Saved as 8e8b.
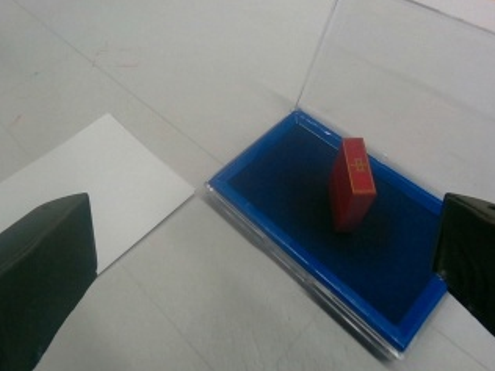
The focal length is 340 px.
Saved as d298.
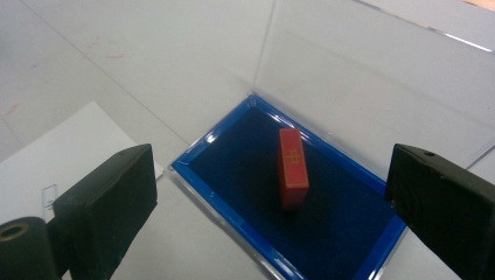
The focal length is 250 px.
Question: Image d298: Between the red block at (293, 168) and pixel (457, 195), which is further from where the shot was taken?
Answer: The red block at (293, 168), by depth.

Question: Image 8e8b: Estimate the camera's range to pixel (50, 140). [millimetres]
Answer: Looks like 252mm.

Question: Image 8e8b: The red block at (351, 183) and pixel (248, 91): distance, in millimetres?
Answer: Close to 146mm.

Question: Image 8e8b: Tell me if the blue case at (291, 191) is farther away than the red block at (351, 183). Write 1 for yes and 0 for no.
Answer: 1

